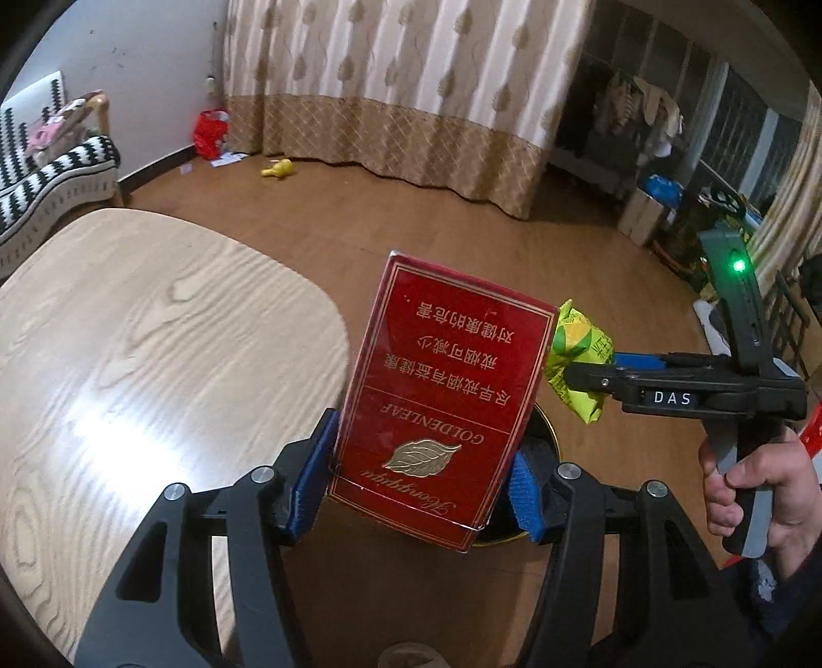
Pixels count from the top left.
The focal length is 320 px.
(1) I need the dark red box @ 449,363 at the green wrapper. Do I move it left or right in the picture?
Solution: Right
(2) Is the dark red box @ 449,363 supposed to come closer to the camera or go farther from the camera to get to the green wrapper?
Solution: Farther
(3) Is the dark red box @ 449,363 narrow enough to fit in the gripper, which opens to 110 mm? (yes/no)
Solution: Yes
